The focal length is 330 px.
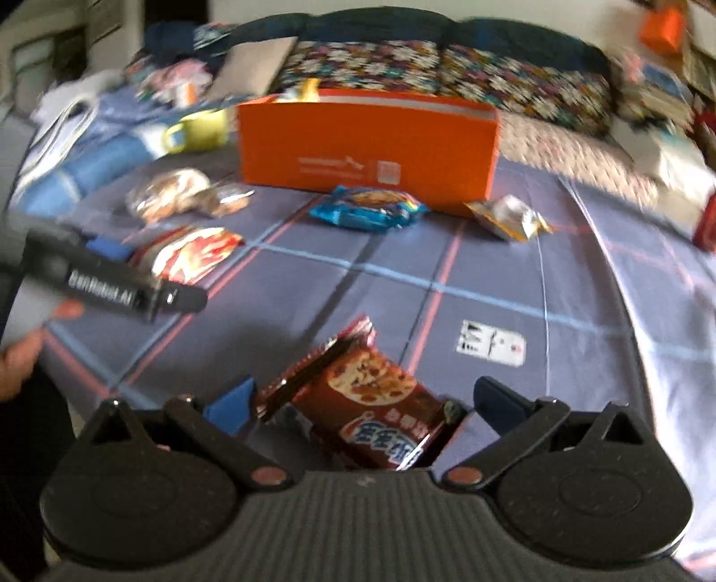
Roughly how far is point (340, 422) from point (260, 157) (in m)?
0.331

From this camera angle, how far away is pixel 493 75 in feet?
3.585

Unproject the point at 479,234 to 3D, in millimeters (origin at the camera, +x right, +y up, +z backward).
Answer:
(103, 59, -297)

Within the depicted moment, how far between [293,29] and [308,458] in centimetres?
198.1

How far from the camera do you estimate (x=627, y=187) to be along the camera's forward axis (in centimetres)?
70.5

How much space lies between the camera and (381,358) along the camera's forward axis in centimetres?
13.7

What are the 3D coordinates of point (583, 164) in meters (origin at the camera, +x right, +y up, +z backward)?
(0.597, 0.368, -0.734)

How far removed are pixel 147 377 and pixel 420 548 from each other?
0.185 meters

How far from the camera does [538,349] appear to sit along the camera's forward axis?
0.190 m

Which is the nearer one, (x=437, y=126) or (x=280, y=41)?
(x=437, y=126)

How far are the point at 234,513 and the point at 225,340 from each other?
6.28 inches

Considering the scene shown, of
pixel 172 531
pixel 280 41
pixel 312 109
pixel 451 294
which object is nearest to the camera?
pixel 172 531

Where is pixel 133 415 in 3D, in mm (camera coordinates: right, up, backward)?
(-61, -31, -66)

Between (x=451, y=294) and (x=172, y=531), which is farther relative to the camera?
(x=451, y=294)

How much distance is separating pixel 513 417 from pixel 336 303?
14.3cm

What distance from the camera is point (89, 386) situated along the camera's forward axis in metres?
0.149

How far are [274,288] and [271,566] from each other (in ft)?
0.676

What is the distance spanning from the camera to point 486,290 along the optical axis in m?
0.234

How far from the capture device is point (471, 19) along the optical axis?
1.119 metres

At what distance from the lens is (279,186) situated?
367 millimetres

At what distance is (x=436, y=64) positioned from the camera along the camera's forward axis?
1.166m

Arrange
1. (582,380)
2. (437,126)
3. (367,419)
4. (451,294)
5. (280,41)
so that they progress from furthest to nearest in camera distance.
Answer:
1. (280,41)
2. (437,126)
3. (451,294)
4. (582,380)
5. (367,419)

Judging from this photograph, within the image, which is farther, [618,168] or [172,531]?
[618,168]
